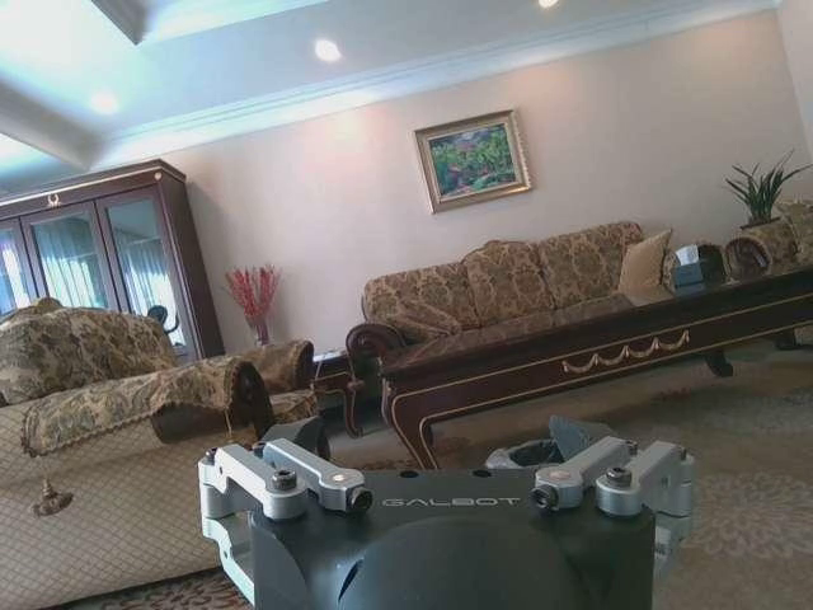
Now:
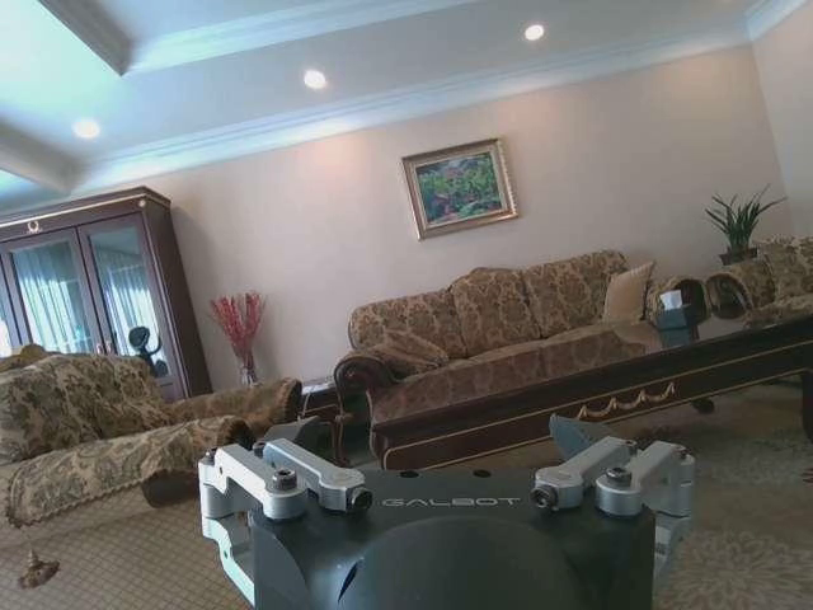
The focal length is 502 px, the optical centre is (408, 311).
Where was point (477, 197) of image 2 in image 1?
[490, 170]
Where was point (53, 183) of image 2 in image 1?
[72, 158]
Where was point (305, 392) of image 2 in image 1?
[317, 359]
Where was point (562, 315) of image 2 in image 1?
[577, 286]
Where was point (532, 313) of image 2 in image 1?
[547, 284]
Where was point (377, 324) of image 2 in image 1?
[390, 296]
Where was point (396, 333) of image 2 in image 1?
[409, 302]
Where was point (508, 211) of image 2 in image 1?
[522, 184]
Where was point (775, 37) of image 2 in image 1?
out of view
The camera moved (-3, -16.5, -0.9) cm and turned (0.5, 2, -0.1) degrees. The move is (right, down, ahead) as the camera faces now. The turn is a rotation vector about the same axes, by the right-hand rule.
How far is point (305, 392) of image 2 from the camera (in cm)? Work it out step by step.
Match in image 1: (317, 359)
Lens distortion: small
Corrected for the turn = (317, 359) rotated by (-0.5, -2, 0.1) degrees = (299, 364)
Shift in y = 364 − 392 = -28 px
Pixels from centre = 364 − 311 = 53 px
Depth = (focal length × move down − pixels from centre × move ahead) ÷ shift = (502 × (-16.5) − 53 × (-0.9)) ÷ (-28) = (-8283 − (-47.7)) ÷ (-28) = -8235.3 ÷ (-28) = 294.1 cm
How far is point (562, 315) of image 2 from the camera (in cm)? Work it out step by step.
Match in image 1: (577, 286)
Lens distortion: small
Corrected for the turn = (577, 286) rotated by (-0.5, -2, 0.1) degrees = (558, 291)
Shift in y = 291 − 315 = -24 px
Pixels from centre = 291 − 311 = -20 px
Depth = (focal length × move down − pixels from centre × move ahead) ÷ shift = (502 × (-16.5) − (-20) × (-0.9)) ÷ (-24) = (-8283 − 18) ÷ (-24) = -8301 ÷ (-24) = 345.9 cm
